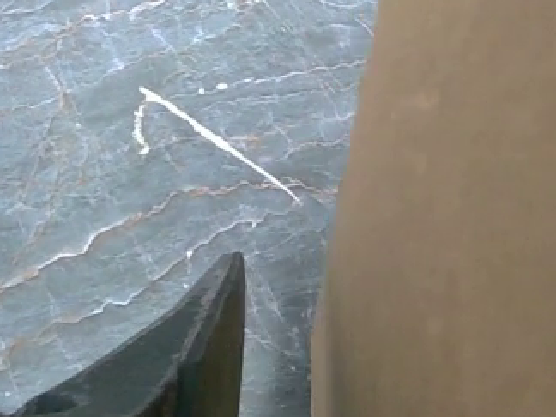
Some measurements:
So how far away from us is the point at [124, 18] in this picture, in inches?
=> The point at [124, 18] is at a depth of 9.5 in.
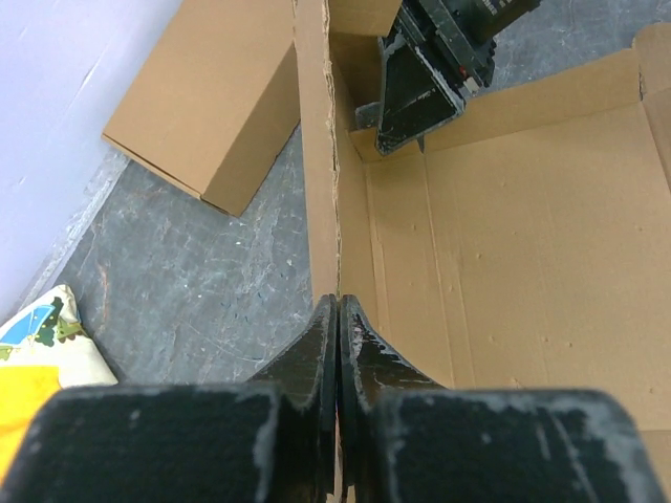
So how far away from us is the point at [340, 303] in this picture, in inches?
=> The point at [340, 303] is at a depth of 5.3 in.
